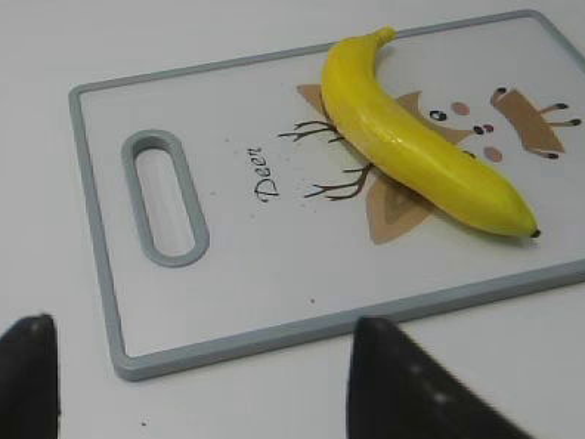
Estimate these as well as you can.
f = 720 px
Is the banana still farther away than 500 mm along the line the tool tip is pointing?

No.

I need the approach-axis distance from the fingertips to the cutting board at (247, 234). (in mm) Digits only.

292

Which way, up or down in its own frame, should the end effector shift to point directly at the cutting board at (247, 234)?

down

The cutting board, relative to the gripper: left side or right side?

right

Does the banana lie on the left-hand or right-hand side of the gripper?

right

